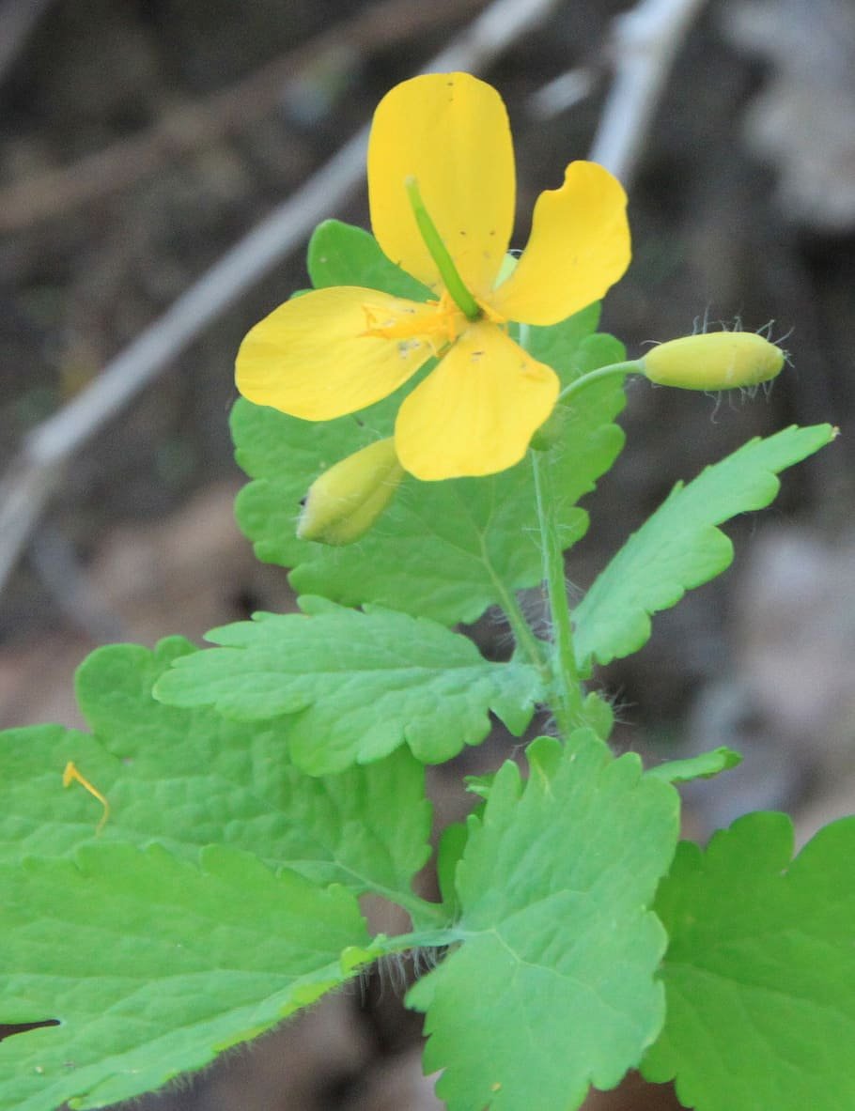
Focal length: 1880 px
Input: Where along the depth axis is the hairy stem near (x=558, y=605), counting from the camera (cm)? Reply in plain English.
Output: The camera is separated from the hairy stem near (x=558, y=605) by 10.2 cm.
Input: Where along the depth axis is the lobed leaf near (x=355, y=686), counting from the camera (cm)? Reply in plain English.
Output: The camera is separated from the lobed leaf near (x=355, y=686) by 10.3 cm.
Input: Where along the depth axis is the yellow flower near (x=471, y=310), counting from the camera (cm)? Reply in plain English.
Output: The camera is separated from the yellow flower near (x=471, y=310) by 10.4 cm.
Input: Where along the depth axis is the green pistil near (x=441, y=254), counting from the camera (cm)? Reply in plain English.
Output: The camera is separated from the green pistil near (x=441, y=254) by 9.9 cm.
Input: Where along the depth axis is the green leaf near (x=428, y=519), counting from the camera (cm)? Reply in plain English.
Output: The camera is separated from the green leaf near (x=428, y=519) by 11.5 cm.
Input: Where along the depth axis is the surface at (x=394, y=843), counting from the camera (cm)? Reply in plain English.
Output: The camera is separated from the surface at (x=394, y=843) by 10.9 cm.
